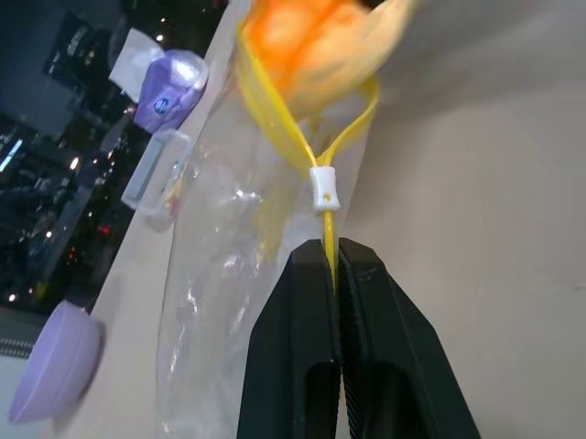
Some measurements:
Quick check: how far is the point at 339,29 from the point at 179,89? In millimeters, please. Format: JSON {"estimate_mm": 465}
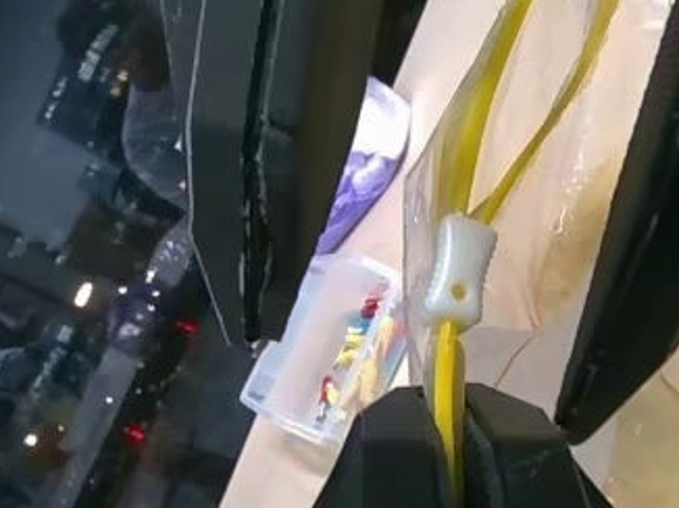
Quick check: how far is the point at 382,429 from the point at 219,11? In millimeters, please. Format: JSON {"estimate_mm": 45}
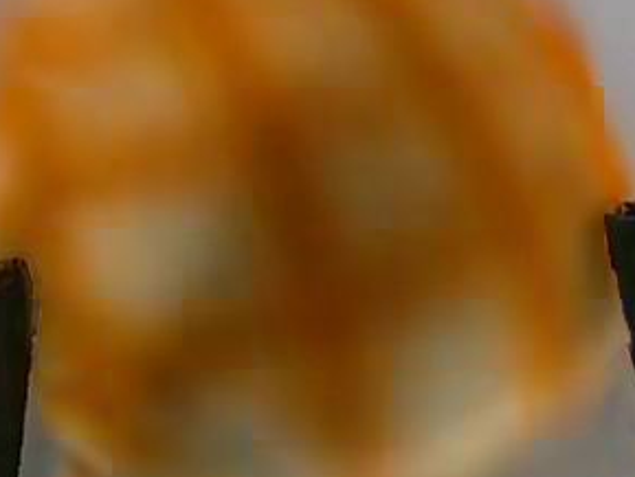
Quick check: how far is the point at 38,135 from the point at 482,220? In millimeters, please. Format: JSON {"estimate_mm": 53}
